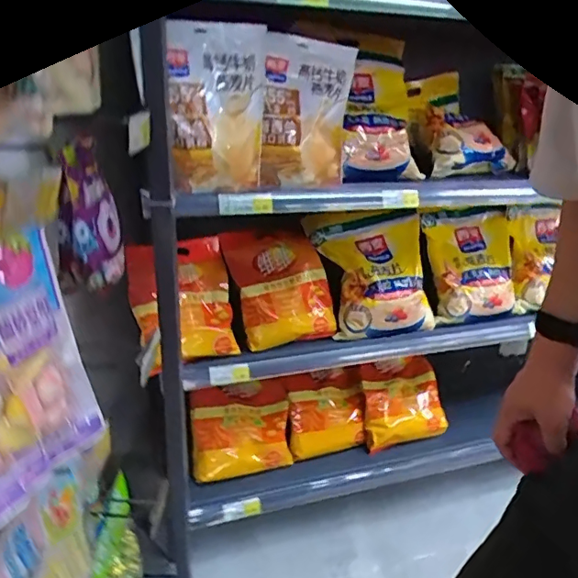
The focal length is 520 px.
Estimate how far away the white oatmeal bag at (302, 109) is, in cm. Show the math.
Edge pixels: (310, 37), (302, 186)
True size ≈ 30.1 cm
Apparent size = √((310 - 302)² + (186 - 37)²) = 149 px
Depth = focal length · true size / apparent size = 520 · 30.1 / 149 = 105.0 cm
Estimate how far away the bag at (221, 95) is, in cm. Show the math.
Edge pixels: (213, 22), (213, 191)
True size ≈ 30.9 cm
Apparent size = 191 - 22 = 169 px
Depth = focal length · true size / apparent size = 520 · 30.9 / 169 = 95.1 cm
